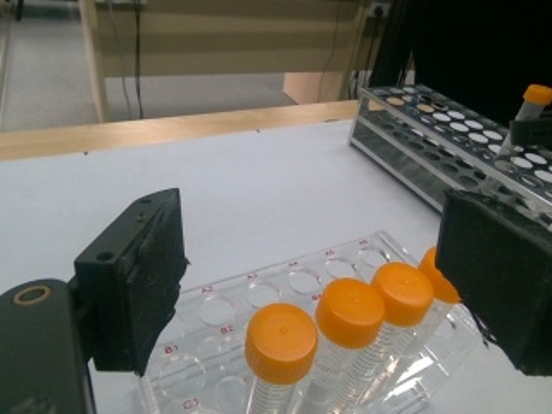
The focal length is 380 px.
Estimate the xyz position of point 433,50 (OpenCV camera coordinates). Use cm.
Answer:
(60.3, -59.7, 143.0)

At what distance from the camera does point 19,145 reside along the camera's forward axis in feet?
1.345

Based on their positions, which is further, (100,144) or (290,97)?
(290,97)

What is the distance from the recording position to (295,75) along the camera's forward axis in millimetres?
2349

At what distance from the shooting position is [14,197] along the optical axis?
31.4 cm

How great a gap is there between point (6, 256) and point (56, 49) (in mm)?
3037

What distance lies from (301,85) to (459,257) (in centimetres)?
233.0

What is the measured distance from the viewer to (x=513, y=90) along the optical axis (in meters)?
1.135

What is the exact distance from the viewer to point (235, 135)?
17.92 inches

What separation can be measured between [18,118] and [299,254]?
2.042 meters

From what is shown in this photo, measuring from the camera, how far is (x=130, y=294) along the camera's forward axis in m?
0.067

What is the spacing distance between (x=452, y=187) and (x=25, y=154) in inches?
17.40

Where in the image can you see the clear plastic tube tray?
(287, 299)

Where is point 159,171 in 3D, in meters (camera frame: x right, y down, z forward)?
(-0.117, -0.035, 0.374)

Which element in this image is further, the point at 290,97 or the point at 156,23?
the point at 290,97

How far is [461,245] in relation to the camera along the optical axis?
92 millimetres

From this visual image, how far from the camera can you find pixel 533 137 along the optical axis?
32.7cm

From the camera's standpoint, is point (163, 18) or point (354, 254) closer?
point (354, 254)
